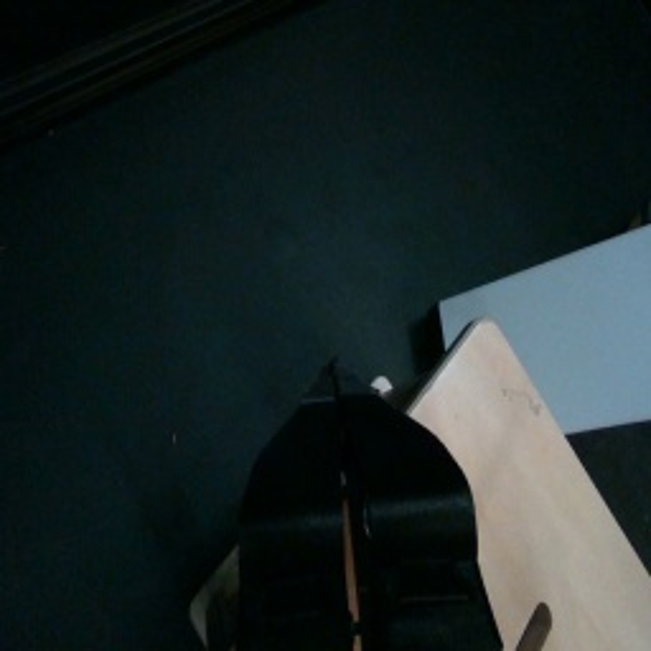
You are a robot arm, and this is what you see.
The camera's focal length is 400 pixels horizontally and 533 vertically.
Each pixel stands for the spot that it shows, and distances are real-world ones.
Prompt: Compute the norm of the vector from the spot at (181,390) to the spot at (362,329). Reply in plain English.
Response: It comes to 12.3 centimeters.

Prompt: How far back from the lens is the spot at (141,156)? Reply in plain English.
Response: The spot at (141,156) sits about 26.2 centimeters away.

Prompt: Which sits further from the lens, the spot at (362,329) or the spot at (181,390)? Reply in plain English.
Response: That would be the spot at (362,329).

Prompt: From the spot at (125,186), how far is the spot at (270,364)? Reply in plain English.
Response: My estimate is 12.7 centimeters.

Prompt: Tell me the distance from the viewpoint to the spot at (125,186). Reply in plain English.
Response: The camera is 25.5 centimeters from the spot at (125,186).

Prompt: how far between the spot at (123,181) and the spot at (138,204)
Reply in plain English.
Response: approx 1.5 centimeters

